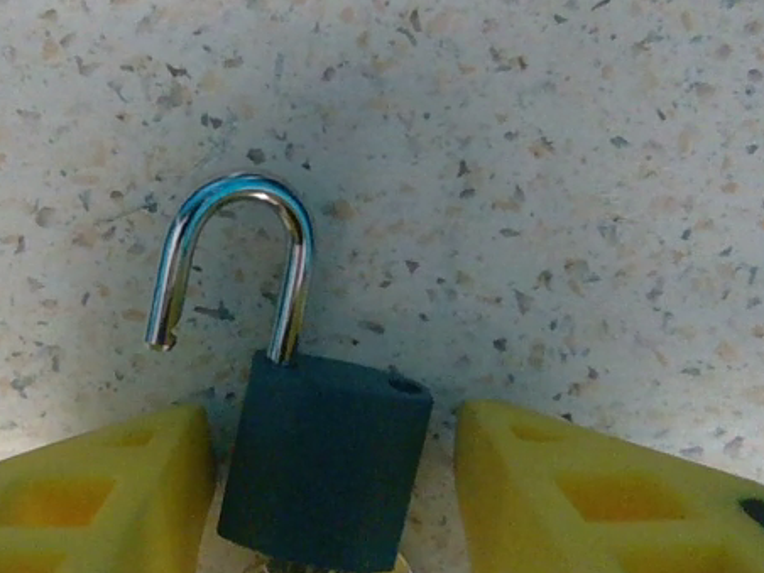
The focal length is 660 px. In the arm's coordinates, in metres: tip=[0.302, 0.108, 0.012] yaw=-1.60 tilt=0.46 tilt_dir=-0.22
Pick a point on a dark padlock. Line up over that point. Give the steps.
Dark padlock: at (320, 430)
Where the gripper would land: (328, 435)
Error right in the image ≈ -0.002 m
Error up in the image ≈ 0.005 m
Image right, in the arm's axes = (cos(yaw), sin(yaw)) = (cos(-1.60), sin(-1.60)) = (-0.029, -1.000)
Image up, in the arm's axes = (-sin(yaw), cos(yaw)) = (1.000, -0.029)
Move = error right × image right + error up × image up = -0.002 × (-0.029, -1.000) + 0.005 × (1.000, -0.029) = (0.005, 0.002) m
Target = tip + move = (0.302, 0.108) + (0.005, 0.002) = (0.307, 0.110) m
Distance to move = √(0.005² + 0.002²) = 0.005 m
Lined up to begin with (within 0.02 m)? 0.005 < 0.02, so yes
